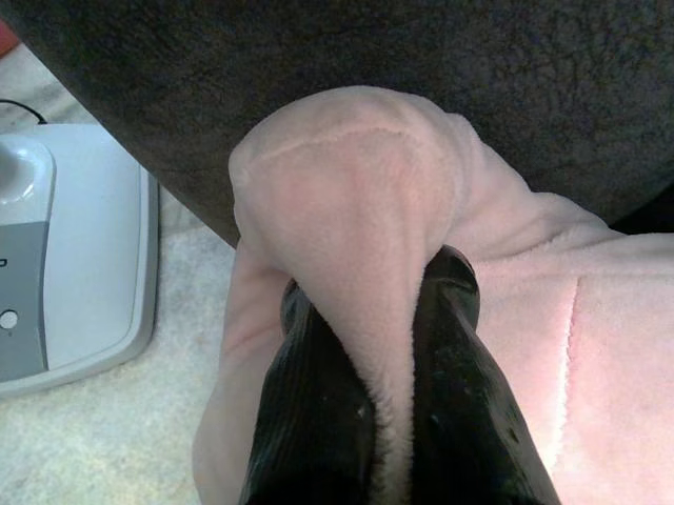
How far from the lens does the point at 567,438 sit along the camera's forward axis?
0.091 m

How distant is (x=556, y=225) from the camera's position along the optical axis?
4.63 inches

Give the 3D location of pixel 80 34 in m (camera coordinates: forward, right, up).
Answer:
(0.101, -0.061, 0.050)

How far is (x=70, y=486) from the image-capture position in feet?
1.034

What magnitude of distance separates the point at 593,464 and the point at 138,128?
147 mm

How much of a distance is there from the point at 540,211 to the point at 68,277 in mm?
360

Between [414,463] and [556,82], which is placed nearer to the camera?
[414,463]

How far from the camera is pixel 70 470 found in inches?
12.55

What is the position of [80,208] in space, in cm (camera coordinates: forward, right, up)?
(37.4, -22.9, 3.3)

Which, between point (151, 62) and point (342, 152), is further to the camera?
point (151, 62)

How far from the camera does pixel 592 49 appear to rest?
3.97 inches

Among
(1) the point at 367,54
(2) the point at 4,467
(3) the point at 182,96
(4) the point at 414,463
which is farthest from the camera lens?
(2) the point at 4,467

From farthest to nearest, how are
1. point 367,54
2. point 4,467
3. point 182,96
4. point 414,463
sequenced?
point 4,467 > point 182,96 > point 367,54 > point 414,463

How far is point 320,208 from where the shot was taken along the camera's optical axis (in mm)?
60

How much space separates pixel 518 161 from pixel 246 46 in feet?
0.266

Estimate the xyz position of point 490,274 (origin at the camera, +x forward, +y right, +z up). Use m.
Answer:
(0.108, 0.038, -0.007)

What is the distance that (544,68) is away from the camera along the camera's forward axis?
10.3 centimetres

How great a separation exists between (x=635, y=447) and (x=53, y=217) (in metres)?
0.424

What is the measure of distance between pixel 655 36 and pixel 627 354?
0.073 meters

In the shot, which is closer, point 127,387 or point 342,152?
point 342,152

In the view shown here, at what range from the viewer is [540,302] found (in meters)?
0.103

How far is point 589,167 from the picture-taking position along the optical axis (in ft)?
0.418

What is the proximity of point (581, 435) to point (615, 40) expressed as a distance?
0.090 metres
